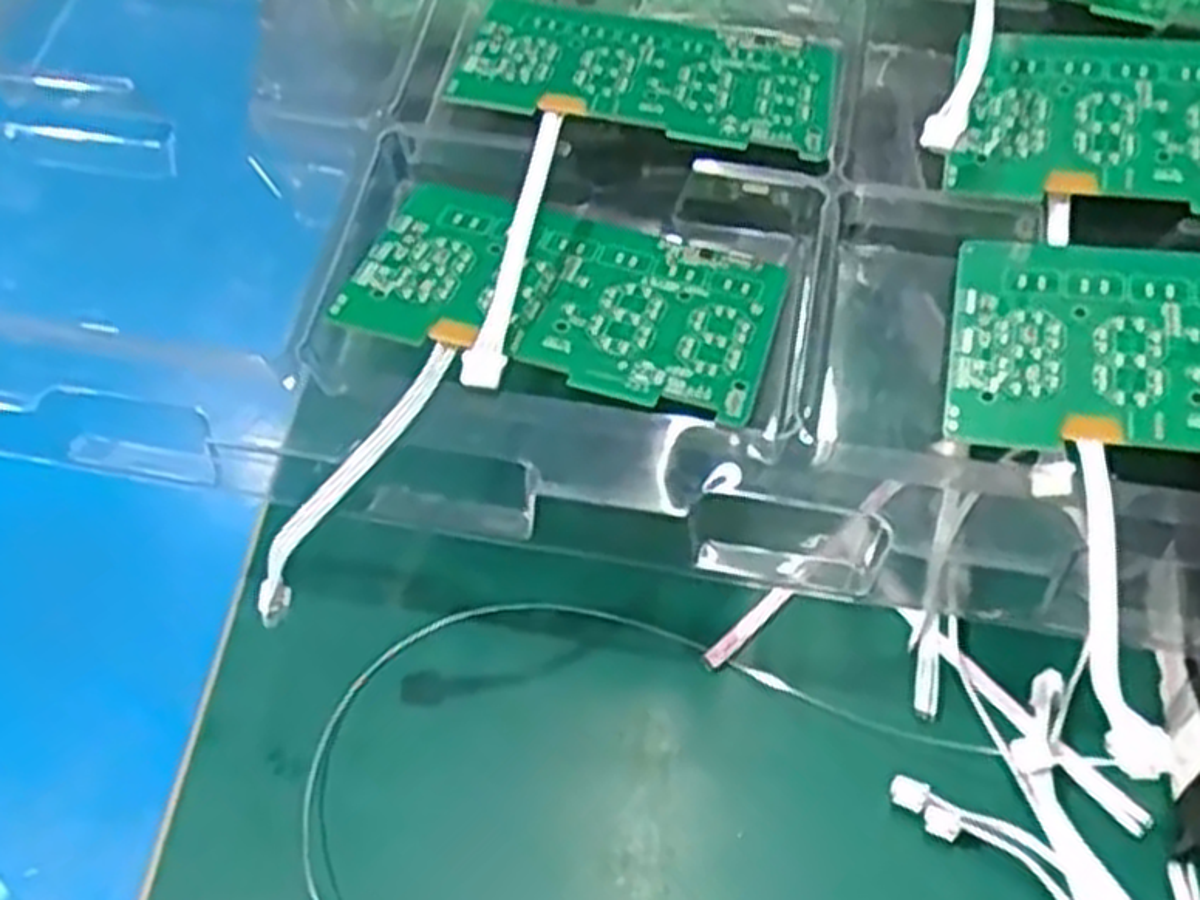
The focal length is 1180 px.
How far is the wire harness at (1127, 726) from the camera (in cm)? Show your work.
Edges: (1075, 444), (1150, 780)
Real size ≈ 8.7 cm
Size in pixels = sqrt((1150 - 1075)^2 + (780 - 444)^2) = 344 px
Depth = focal length * real size / size in pixels = 1180 * 8.7 / 344 = 29.8 cm
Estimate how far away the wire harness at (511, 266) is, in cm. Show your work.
Edges: (563, 116), (472, 387)
Real size ≈ 9.1 cm
Size in pixels = sqrt((563 - 472)^2 + (387 - 116)^2) = 286 px
Depth = focal length * real size / size in pixels = 1180 * 9.1 / 286 = 37.5 cm
